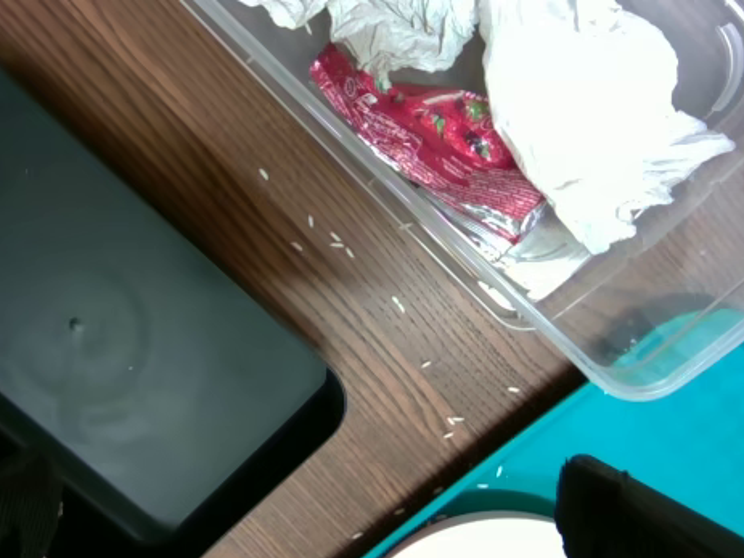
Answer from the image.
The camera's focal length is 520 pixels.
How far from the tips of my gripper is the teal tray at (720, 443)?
approx. 307 millimetres
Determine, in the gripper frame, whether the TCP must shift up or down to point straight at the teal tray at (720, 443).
down
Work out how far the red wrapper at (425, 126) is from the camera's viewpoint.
approx. 235 millimetres
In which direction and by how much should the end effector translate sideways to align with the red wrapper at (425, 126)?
53 millimetres to the right
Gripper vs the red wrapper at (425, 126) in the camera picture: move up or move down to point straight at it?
up
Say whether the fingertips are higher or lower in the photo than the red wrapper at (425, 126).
lower
